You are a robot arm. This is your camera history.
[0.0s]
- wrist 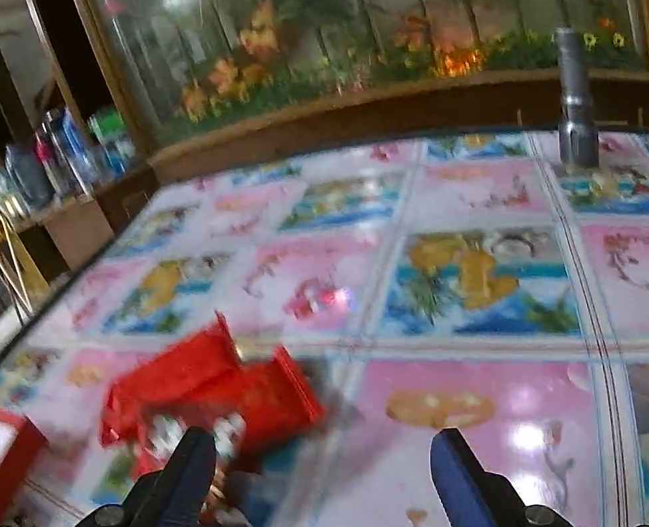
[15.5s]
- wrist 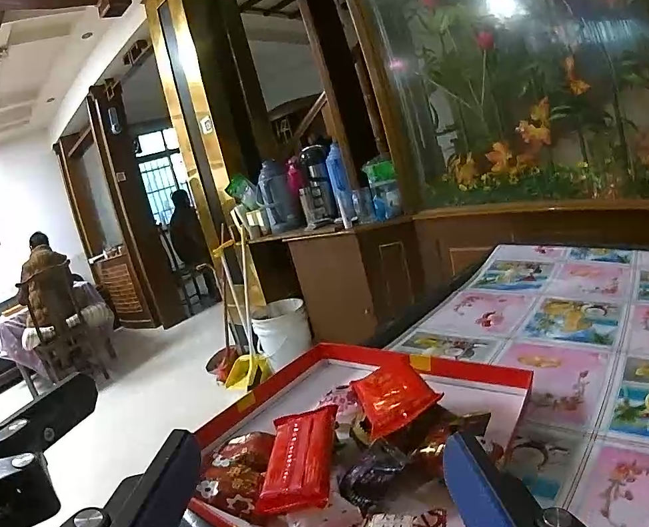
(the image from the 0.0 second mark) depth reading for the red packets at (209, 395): 216 millimetres
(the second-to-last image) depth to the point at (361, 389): 208 millimetres
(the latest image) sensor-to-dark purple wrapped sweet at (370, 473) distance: 259 millimetres
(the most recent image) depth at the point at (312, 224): 1862 millimetres
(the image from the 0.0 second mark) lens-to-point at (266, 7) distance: 1114 millimetres
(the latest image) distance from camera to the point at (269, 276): 2359 millimetres
